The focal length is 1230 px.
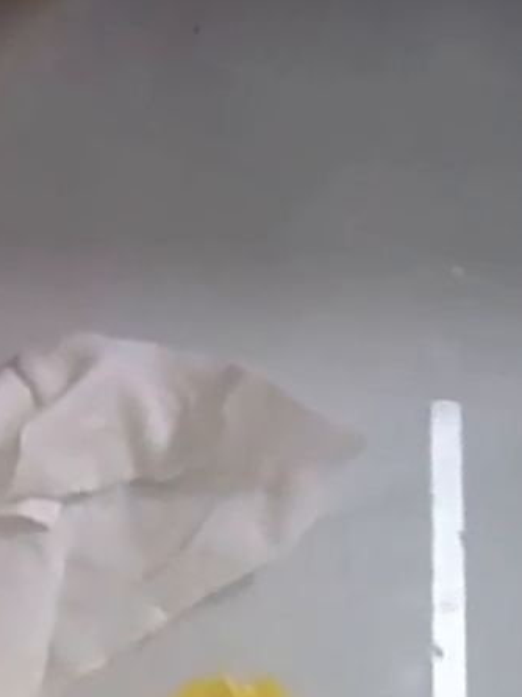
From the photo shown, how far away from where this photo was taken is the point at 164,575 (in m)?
0.171

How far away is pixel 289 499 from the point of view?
0.560ft

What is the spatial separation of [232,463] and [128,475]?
0.050 ft

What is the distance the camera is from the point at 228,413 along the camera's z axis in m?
0.173

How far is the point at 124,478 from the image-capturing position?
0.576 ft

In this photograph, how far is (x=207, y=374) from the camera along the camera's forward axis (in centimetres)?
17.6

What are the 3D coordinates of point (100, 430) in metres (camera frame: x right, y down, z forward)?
(-0.023, 0.012, 0.173)

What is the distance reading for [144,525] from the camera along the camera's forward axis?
0.174 m

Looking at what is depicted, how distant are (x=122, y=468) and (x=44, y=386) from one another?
0.053 ft

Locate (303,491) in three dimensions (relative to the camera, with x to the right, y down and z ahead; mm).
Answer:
(6, 20, 171)

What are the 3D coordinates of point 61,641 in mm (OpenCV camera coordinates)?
(-27, 40, 170)

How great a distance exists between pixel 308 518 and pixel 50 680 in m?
0.041

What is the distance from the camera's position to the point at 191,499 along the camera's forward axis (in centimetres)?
17.3

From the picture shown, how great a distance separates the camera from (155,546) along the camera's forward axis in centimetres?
17.3

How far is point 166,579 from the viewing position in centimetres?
17.1
